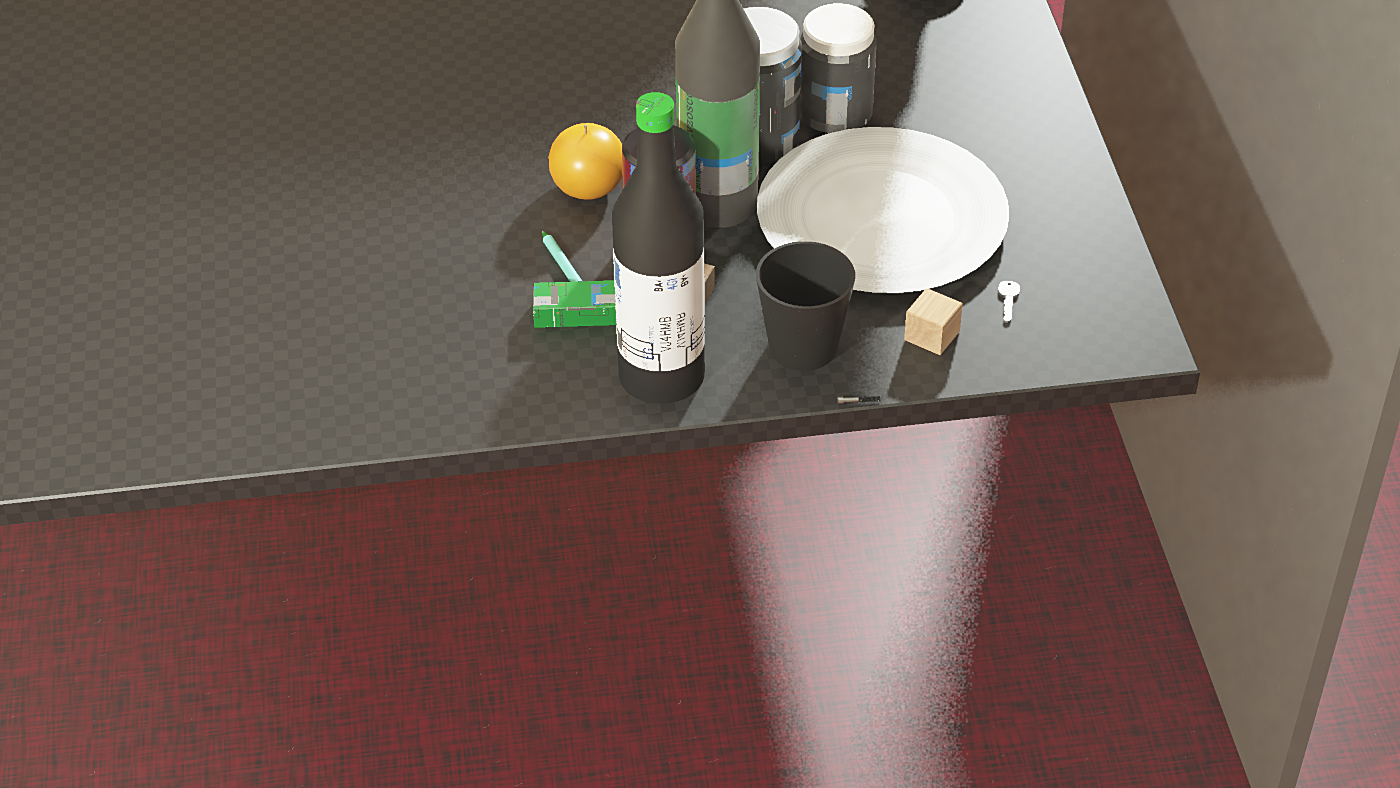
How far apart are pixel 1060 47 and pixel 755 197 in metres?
0.40

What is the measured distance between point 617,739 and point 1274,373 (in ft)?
2.76

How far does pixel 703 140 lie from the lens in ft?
7.26

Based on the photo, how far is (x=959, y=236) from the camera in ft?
7.42

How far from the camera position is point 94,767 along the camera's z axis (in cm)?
274.0

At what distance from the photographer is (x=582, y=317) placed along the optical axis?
7.163 feet

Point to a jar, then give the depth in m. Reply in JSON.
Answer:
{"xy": [837, 68], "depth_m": 2.314}

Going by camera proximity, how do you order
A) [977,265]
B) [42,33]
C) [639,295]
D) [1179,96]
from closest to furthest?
[639,295], [977,265], [42,33], [1179,96]

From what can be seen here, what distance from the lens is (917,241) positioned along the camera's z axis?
226.3cm

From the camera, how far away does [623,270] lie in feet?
6.66

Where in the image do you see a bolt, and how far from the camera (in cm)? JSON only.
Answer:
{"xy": [856, 399], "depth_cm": 211.7}

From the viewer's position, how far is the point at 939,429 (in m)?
3.10

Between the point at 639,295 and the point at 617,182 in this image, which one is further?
the point at 617,182

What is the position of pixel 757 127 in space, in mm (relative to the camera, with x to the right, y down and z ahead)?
(53, -244, 2233)

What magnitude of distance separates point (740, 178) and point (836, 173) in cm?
12.3

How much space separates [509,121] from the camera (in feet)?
7.86

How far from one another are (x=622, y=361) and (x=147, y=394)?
41.8 cm

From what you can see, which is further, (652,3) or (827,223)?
(652,3)

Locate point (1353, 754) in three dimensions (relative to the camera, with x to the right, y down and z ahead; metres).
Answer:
(0.734, 0.405, 2.742)
